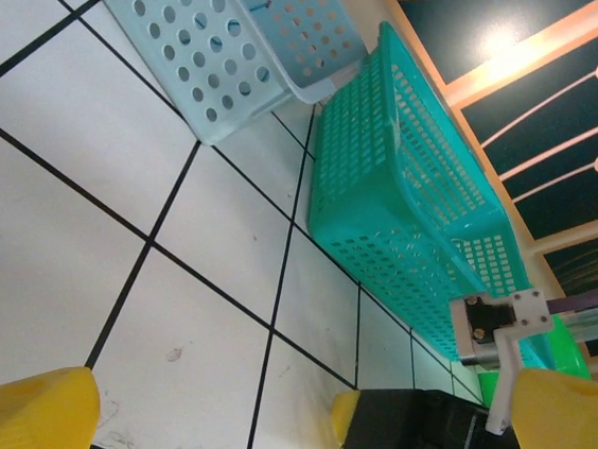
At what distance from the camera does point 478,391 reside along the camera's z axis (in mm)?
542

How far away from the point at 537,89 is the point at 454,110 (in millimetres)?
103

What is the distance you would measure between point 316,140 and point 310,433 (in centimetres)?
28.1

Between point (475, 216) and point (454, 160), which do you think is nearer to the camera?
point (454, 160)

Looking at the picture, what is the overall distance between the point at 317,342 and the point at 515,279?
0.35 metres

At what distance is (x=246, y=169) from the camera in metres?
0.32

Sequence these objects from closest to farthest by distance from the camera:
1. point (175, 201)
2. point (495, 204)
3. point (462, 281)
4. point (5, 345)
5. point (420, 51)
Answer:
1. point (5, 345)
2. point (175, 201)
3. point (462, 281)
4. point (420, 51)
5. point (495, 204)

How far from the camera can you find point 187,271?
0.24 metres

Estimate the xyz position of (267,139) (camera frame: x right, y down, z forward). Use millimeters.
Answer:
(-27, -73, 362)

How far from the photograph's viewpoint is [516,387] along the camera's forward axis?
9.2 cm

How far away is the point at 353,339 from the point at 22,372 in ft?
0.82

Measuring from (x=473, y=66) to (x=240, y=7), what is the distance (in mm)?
405

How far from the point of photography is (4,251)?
0.17 meters

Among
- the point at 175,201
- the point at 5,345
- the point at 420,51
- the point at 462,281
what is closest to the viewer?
the point at 5,345

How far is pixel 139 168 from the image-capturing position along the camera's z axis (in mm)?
237

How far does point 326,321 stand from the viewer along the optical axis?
1.069 feet

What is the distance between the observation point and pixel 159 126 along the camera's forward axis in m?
0.26

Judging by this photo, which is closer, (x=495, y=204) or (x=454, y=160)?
(x=454, y=160)

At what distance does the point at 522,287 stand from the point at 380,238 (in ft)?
1.00

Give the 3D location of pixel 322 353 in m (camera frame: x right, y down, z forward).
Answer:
(0.018, 0.095, 0.307)

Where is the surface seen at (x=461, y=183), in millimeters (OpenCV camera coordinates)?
(217, -55, 561)

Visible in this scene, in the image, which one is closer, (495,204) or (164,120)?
(164,120)

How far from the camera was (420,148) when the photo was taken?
52.2cm
